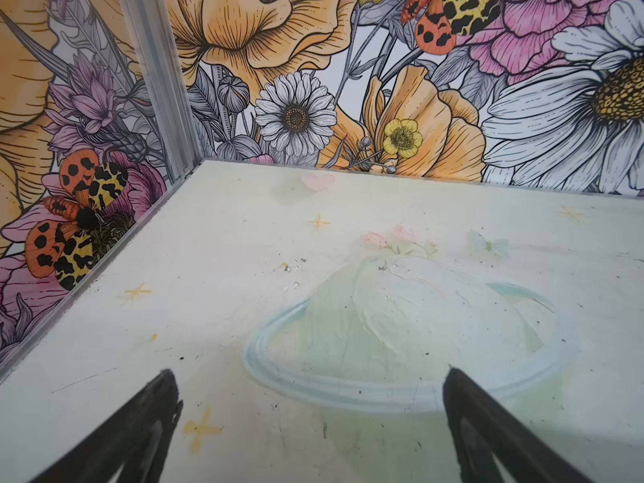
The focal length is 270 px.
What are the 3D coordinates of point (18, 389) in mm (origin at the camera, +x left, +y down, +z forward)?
(210, 96, 182)

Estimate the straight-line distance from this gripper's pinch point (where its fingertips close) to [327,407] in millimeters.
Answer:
107

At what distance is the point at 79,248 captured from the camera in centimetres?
29.7

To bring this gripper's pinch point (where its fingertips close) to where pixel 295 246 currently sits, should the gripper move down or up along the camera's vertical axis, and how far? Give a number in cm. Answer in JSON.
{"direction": "up", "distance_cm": 4.4}

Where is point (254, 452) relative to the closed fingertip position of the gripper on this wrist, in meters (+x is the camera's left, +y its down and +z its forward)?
(0.037, 0.071, 0.071)

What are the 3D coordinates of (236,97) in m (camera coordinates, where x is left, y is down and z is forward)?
(0.132, -0.207, 0.407)

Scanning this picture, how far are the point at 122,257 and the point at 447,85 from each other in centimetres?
43.8

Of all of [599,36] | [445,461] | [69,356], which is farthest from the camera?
[599,36]

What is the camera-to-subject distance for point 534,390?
7.93 inches

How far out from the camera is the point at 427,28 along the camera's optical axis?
330 mm

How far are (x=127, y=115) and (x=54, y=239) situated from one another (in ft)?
0.553

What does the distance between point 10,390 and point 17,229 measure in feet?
0.437

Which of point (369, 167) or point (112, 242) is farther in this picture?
point (369, 167)

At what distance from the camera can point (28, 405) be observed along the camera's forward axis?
0.577 ft

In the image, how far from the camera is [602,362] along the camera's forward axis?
0.720ft

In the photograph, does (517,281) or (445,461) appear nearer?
(445,461)

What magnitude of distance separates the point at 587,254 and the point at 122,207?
558mm

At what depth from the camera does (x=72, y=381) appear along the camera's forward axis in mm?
187

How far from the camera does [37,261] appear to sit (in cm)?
25.4

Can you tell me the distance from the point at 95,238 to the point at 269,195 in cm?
21.3

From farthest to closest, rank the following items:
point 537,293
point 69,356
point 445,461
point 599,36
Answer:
point 599,36 > point 537,293 > point 69,356 > point 445,461

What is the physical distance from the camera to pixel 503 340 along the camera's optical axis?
228 mm

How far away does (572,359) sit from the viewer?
22.0cm

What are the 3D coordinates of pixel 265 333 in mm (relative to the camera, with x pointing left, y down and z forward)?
(47, 70, 222)

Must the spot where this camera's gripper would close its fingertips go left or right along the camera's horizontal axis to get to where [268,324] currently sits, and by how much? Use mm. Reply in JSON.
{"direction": "left", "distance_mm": 41}

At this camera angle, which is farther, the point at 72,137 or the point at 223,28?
the point at 223,28

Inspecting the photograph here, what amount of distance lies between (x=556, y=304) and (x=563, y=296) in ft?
0.047
